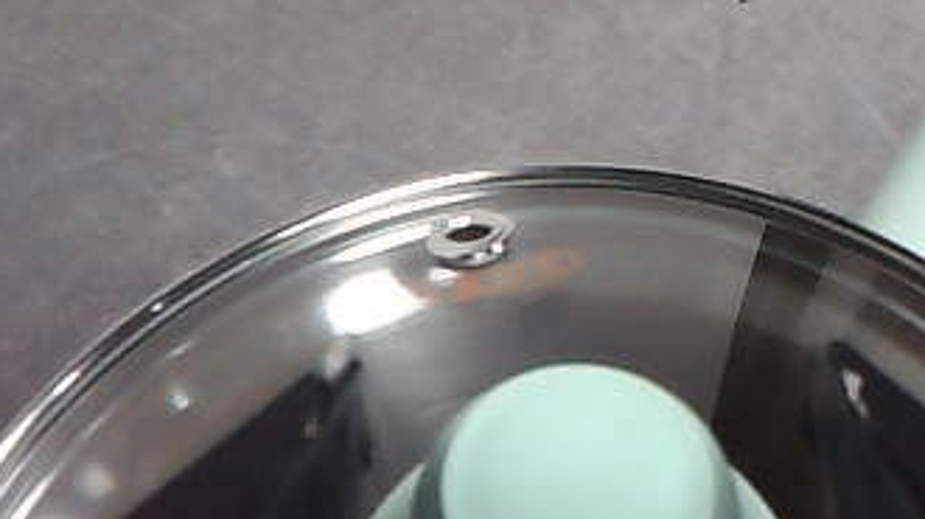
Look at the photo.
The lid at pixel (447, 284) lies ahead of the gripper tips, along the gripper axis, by 2.6 in.
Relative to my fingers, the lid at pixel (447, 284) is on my left.
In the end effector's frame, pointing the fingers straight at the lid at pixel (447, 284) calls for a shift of 0.9 in left and 1.0 in down.
